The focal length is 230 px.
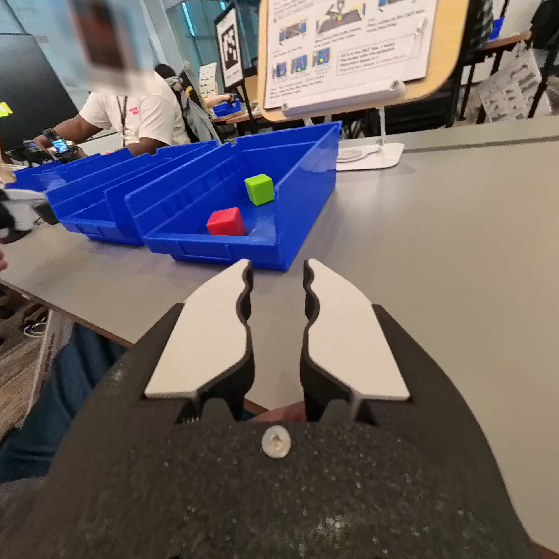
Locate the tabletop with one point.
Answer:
(438, 242)

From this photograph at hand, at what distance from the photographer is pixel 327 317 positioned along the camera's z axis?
8.7 centimetres

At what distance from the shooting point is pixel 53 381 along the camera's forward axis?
0.328 meters

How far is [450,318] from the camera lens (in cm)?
19.1

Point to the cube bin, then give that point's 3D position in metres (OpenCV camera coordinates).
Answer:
[305,199], at (0.032, -0.099, 0.291)

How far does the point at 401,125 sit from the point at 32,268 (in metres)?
2.011

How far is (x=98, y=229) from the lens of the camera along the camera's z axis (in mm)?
406

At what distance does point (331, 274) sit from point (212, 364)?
0.067 metres

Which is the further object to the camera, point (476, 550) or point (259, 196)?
point (259, 196)

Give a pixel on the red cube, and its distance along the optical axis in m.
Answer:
[226,221], 0.318 m

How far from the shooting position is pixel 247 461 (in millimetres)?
46

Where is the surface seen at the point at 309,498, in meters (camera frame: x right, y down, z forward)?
(0.005, 0.039, 0.042)

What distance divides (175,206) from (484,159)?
1.718 feet

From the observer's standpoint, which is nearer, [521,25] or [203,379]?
[203,379]

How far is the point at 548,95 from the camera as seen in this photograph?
3110mm

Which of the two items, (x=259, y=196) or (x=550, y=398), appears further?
(x=259, y=196)

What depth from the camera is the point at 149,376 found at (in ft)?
0.217

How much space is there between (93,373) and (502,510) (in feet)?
1.393

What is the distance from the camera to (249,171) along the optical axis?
500mm

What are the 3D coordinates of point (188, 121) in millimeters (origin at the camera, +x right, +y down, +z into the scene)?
(-523, -913, 1354)
